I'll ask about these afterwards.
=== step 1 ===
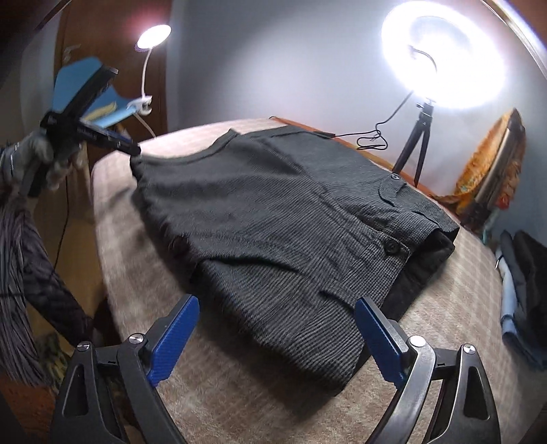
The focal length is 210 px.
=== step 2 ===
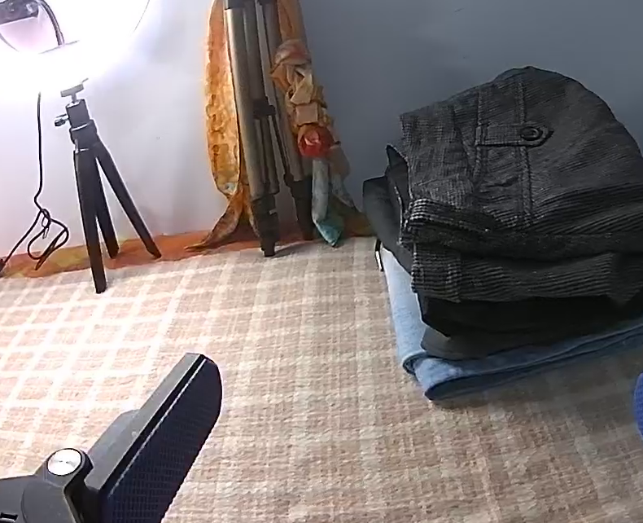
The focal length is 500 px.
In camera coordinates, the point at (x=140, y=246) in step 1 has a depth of 21 cm.
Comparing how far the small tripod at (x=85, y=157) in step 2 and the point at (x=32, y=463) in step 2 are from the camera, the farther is the small tripod at (x=85, y=157) in step 2.
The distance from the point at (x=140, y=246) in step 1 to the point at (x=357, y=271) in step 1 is 24 cm.
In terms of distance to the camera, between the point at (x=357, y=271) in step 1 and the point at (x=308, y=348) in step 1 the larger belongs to the point at (x=357, y=271) in step 1.
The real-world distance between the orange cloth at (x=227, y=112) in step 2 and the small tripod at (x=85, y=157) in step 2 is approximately 17 cm.
